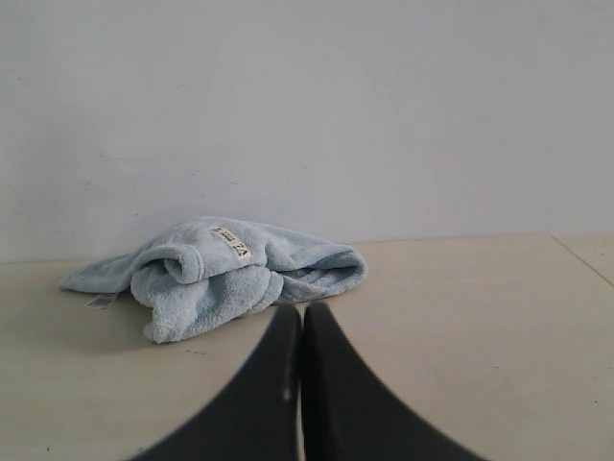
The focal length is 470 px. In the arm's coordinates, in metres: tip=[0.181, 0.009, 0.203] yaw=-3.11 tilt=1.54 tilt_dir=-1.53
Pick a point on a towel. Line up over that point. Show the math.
Towel: pixel (216, 274)
Going straight down, the gripper lands: below the image
Gap right in the image ≈ -0.100 m
Gap up in the image ≈ 0.322 m
Image right, in the arm's axes = (cos(yaw), sin(yaw)) = (cos(-3.11), sin(-3.11)) = (-1.000, -0.032)
Image up, in the arm's axes = (-sin(yaw), cos(yaw)) = (0.032, -1.000)
Move = gap right · image right + gap up · image up = -0.100 · (-1.000, -0.032) + 0.322 · (0.032, -1.000) = (0.110, -0.319) m
Goal = tip + move = (0.181, 0.009) + (0.110, -0.319) = (0.291, -0.310) m
Distance to move = √(0.110² + (-0.319)²) = 0.337 m
Lined up before moving (within 0.02 m)? 0.337 ≥ 0.02, so no
